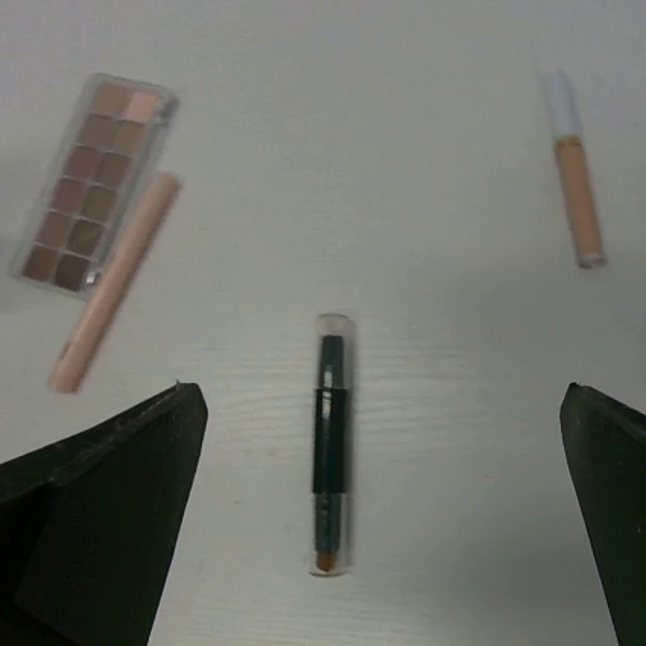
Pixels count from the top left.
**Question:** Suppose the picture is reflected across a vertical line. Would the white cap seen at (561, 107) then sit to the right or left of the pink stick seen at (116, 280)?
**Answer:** left

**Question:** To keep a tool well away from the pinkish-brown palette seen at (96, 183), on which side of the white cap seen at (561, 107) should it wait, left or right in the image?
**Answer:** right

